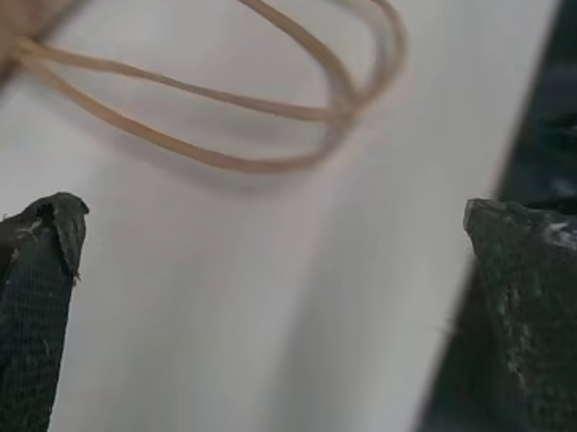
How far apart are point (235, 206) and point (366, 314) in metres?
0.046

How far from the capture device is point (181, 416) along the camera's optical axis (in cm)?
16.0

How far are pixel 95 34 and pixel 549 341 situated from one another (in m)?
0.158

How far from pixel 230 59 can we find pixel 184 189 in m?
0.045

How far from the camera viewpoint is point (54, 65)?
0.185 meters

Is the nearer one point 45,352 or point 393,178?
point 45,352

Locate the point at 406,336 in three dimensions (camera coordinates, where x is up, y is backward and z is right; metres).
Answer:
(-0.032, -0.175, 0.031)

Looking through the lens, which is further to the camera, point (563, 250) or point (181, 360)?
point (181, 360)

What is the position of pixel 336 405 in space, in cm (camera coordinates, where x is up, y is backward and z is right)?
(-4.9, -16.8, 1.2)

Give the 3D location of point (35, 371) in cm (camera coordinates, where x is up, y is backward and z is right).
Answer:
(-2.0, -7.8, -3.2)

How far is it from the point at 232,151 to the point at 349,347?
2.48 inches

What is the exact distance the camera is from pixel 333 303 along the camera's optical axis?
0.175m

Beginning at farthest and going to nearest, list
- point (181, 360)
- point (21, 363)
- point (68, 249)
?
point (181, 360) → point (68, 249) → point (21, 363)

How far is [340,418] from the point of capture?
0.167m

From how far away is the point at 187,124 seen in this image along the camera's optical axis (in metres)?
0.183

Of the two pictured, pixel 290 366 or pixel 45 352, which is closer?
pixel 45 352

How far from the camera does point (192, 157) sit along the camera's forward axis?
0.178 metres

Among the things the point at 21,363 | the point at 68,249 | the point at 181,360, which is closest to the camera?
the point at 21,363

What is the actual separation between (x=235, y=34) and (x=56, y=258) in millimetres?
124

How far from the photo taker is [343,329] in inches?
6.82

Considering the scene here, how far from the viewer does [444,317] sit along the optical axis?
0.585ft

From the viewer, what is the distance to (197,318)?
16.7 centimetres

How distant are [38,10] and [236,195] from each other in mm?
89
